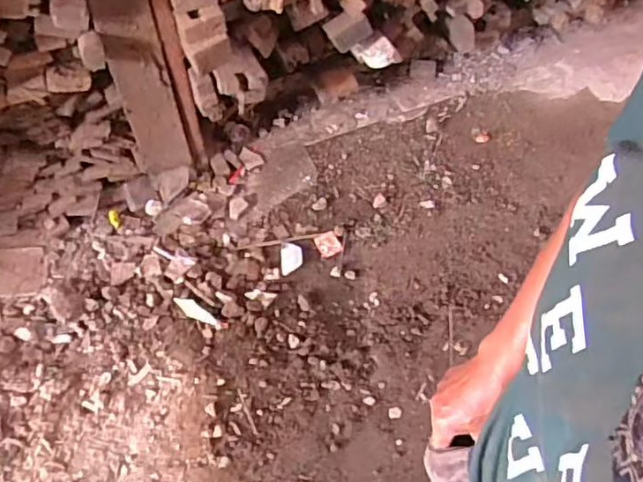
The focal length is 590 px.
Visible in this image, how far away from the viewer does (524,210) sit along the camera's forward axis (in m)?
1.85

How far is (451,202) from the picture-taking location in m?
1.88

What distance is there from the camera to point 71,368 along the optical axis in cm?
159.3

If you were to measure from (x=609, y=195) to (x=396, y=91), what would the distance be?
192.8cm

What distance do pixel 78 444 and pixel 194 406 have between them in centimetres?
28.9

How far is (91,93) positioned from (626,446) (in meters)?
1.66

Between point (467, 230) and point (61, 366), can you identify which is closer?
point (61, 366)

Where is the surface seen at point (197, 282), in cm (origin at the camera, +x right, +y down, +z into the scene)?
(-36.3, 12.1, 172.5)

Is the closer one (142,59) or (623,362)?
(623,362)

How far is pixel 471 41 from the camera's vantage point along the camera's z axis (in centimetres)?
202.6

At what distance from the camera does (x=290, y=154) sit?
6.626ft

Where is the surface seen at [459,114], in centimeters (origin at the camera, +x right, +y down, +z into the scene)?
(48.8, -44.7, 206.5)

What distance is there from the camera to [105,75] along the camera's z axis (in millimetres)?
1563

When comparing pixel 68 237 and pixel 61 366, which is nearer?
pixel 61 366

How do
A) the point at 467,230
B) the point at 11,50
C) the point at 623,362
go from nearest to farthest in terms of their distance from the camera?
the point at 623,362
the point at 11,50
the point at 467,230

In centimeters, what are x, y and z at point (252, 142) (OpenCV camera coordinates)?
(-23.8, -34.3, 203.6)

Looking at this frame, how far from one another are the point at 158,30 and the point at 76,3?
206mm

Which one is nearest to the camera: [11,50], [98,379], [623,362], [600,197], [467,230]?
[623,362]

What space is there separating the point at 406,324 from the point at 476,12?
1065 millimetres

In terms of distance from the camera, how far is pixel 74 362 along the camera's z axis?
1609mm

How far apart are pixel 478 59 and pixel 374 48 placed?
60.7cm

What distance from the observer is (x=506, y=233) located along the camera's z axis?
1.80m

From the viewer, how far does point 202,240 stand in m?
1.81
